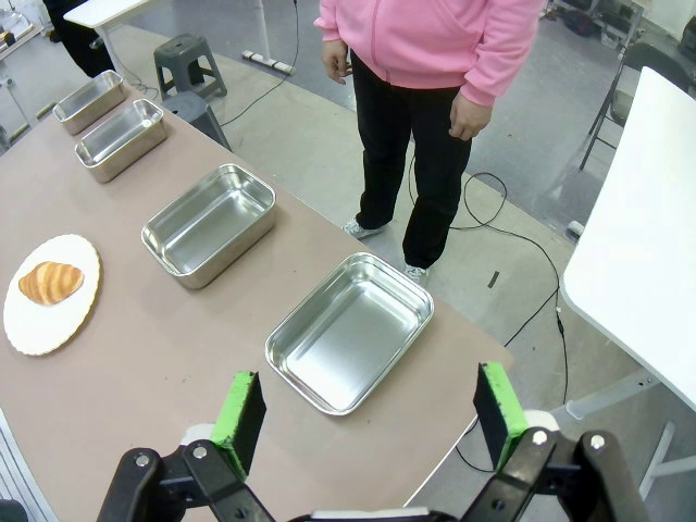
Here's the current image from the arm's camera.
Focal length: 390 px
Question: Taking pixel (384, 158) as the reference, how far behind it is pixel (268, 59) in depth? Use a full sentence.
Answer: Pixel (268, 59) is farther from the camera than pixel (384, 158) by 42.3 in.

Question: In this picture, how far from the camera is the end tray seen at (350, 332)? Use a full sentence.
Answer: The estimated depth of the end tray seen at (350, 332) from the camera is 19.3 in.

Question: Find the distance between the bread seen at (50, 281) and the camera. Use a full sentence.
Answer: The z-distance from the camera to the bread seen at (50, 281) is 19.2 in.

